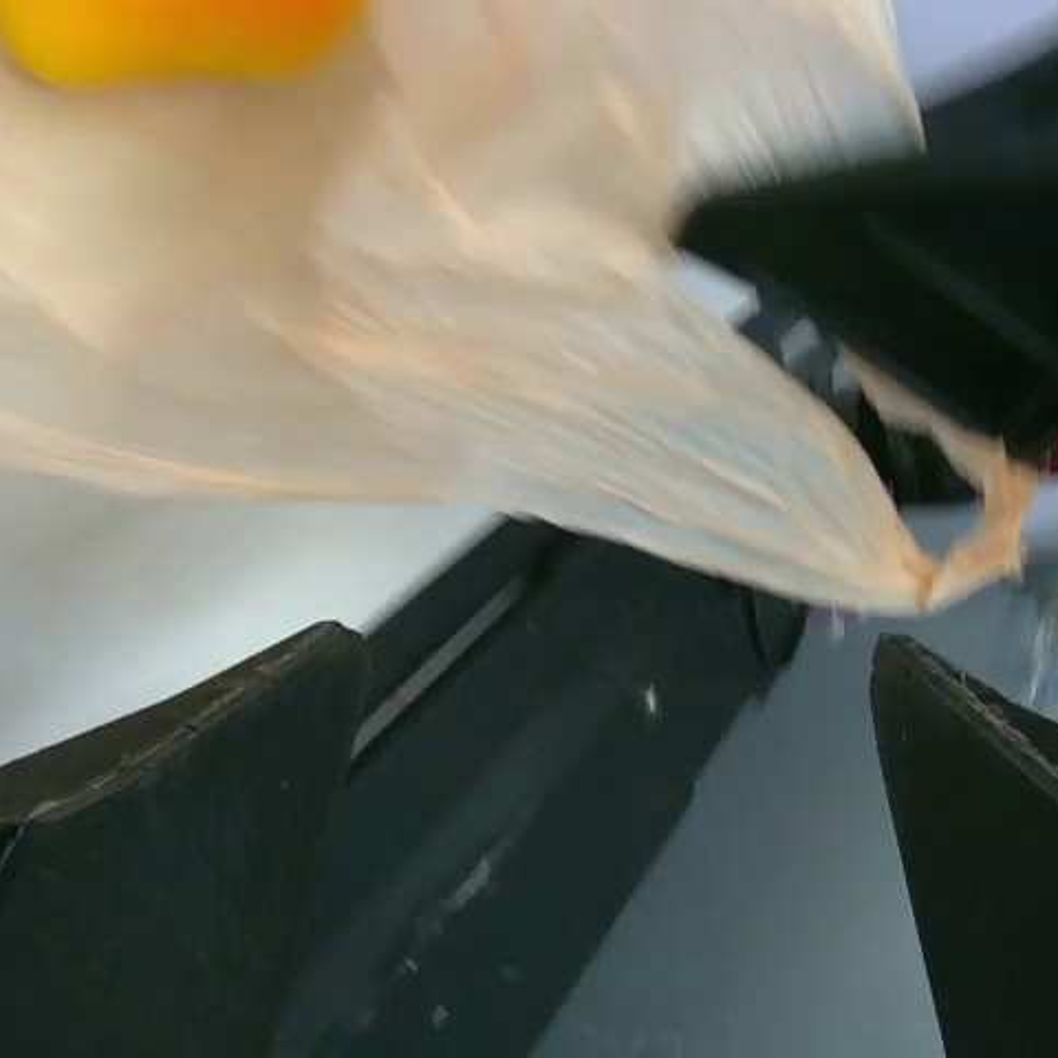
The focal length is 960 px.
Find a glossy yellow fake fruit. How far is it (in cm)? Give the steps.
Location: (82, 42)
Edges: (5, 44), (338, 44)
Span in the image = 338 - 5 = 333 px
True span ≈ 9.3 cm
Depth = focal length * true span / span in the image = 960 * 9.3 / 333 = 26.8 cm
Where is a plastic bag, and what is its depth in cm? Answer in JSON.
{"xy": [270, 230], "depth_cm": 30.1}
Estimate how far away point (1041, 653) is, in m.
0.86
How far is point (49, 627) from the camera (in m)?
0.25
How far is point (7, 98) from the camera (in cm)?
25.1
